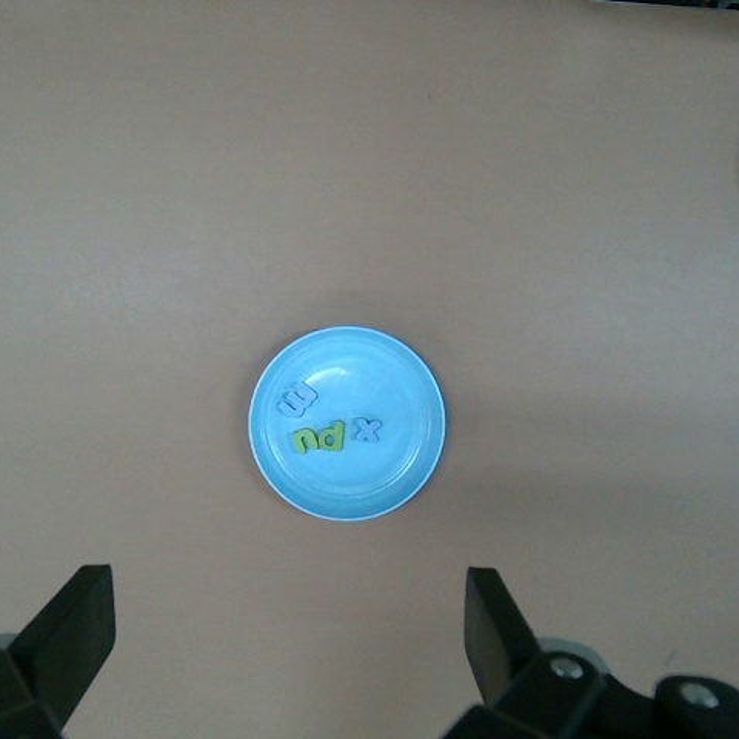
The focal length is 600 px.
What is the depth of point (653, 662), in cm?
64.7
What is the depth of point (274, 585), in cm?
64.3
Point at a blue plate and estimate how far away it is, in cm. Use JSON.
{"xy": [347, 408], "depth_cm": 62.5}
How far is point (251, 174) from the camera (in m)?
0.62
